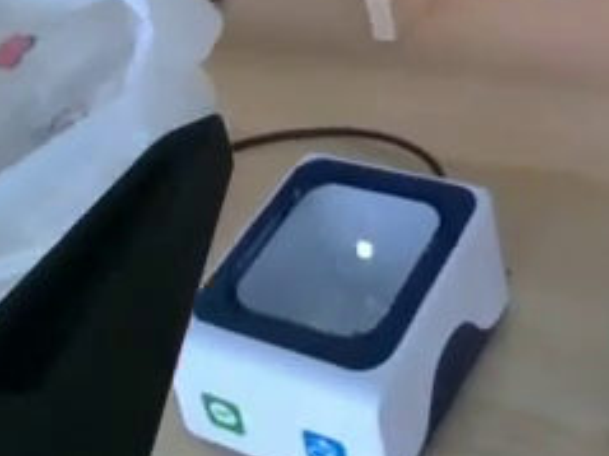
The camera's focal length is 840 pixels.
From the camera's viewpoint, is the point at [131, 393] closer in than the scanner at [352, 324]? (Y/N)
Y
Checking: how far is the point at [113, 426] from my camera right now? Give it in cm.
It's 9.4 cm away.
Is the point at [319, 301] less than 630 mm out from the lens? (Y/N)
Y
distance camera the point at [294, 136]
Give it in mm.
Roughly 479 mm from the viewpoint.
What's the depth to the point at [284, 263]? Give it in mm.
Roughly 297 mm from the viewpoint.
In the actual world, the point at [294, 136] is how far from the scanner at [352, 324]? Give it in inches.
The distance is about 8.9 in.
